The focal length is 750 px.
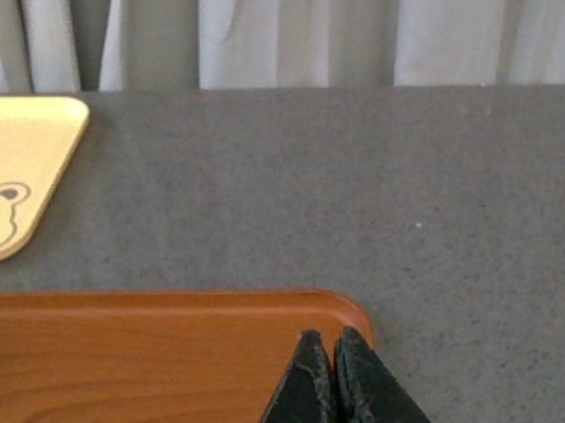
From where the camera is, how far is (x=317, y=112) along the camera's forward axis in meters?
0.668

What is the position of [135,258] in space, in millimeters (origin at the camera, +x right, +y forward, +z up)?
(-99, 501, -31)

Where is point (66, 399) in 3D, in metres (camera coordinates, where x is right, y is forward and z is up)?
(-0.117, 0.402, -0.101)

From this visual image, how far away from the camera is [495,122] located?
0.648 m

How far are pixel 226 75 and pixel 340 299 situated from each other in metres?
0.307

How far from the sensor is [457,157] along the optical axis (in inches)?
23.72

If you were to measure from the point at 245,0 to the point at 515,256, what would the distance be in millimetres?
313

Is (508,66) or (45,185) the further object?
(508,66)

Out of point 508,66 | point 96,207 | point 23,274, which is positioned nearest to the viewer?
point 23,274

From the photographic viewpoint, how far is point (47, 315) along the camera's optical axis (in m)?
0.454

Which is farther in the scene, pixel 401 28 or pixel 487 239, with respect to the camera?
pixel 401 28

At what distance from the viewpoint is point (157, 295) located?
454 mm

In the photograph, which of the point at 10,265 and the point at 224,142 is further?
the point at 224,142

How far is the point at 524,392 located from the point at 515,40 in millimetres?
367

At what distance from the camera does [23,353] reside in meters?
0.430

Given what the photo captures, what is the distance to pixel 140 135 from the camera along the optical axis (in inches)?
25.00

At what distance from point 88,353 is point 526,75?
47.3cm

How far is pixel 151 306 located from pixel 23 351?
7.8 cm

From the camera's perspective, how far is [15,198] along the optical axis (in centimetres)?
55.7

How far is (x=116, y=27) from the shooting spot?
2.158 feet

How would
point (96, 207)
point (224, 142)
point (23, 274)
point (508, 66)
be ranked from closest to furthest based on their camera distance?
1. point (23, 274)
2. point (96, 207)
3. point (224, 142)
4. point (508, 66)

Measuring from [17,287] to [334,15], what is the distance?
35.9 cm

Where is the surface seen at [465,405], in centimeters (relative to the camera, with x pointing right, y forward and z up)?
(9.7, 39.9, -10.3)
